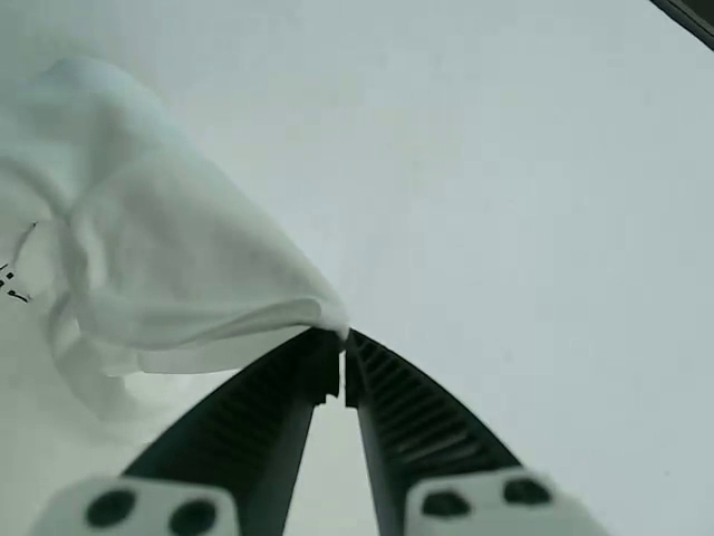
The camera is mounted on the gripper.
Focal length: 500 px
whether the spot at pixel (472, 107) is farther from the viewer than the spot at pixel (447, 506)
yes

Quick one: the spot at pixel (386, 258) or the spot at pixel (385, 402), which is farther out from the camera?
spot at pixel (386, 258)

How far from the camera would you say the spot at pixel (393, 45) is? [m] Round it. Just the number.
0.29

